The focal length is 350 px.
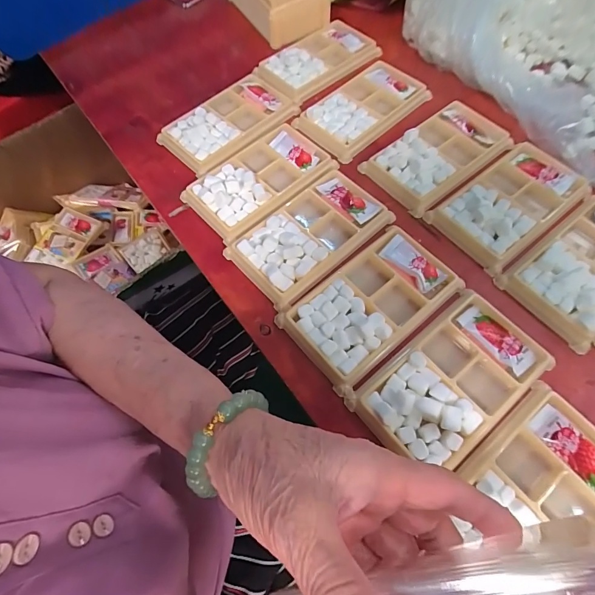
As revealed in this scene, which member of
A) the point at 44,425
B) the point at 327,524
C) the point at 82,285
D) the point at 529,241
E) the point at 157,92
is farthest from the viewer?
the point at 157,92

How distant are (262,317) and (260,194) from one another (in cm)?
11.6

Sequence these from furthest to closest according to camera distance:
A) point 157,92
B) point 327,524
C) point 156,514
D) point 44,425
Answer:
point 157,92 > point 156,514 > point 44,425 > point 327,524

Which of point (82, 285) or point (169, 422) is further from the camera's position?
point (82, 285)

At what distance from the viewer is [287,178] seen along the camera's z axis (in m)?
0.339

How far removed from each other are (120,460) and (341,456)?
157 millimetres

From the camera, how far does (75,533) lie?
20.2 cm

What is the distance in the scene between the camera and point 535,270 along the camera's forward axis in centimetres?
28.1

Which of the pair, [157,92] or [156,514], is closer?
[156,514]

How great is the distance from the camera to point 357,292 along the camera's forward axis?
27.8cm

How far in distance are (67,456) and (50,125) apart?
0.581 meters

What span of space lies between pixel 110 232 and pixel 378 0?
1.784 ft

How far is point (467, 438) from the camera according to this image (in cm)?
23.2

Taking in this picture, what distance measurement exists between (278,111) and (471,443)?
35.9 centimetres

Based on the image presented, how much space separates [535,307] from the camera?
0.275 m

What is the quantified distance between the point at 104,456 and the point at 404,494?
0.179 metres

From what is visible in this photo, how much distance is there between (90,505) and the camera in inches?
8.42

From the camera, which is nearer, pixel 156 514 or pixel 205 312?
pixel 156 514

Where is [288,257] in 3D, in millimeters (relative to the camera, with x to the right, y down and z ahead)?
(-7, -33, 287)

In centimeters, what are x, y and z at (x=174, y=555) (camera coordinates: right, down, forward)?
(-7.7, 16.1, 21.7)

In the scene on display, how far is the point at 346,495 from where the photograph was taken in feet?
0.500

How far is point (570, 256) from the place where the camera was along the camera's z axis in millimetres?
283

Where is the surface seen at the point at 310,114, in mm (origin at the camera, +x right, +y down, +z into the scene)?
(14, -190, 361)
